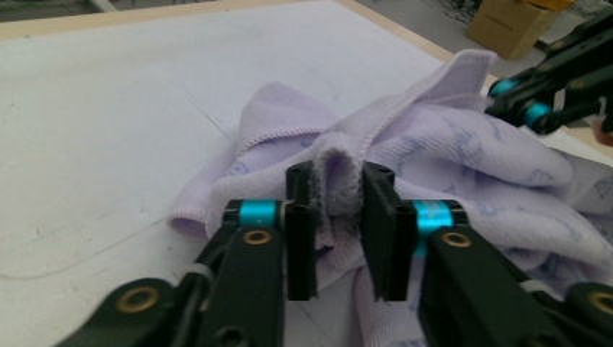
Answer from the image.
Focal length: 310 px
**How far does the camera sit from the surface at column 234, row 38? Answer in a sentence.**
The distance from the camera to the surface at column 234, row 38 comes out to 13.5 in.

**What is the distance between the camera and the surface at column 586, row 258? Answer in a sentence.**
From the viewpoint of this photo, the surface at column 586, row 258 is 4.7 in away.

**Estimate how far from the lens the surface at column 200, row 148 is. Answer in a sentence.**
Measured from the camera, the surface at column 200, row 148 is 8.7 in away.

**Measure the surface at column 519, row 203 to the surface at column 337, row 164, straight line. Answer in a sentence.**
Taking depth into account, the surface at column 519, row 203 and the surface at column 337, row 164 are 3.3 in apart.

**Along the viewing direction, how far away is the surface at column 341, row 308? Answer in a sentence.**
From the look of it, the surface at column 341, row 308 is 6.5 in from the camera.

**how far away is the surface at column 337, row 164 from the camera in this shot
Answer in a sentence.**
The surface at column 337, row 164 lies at roughly 3.9 in from the camera.

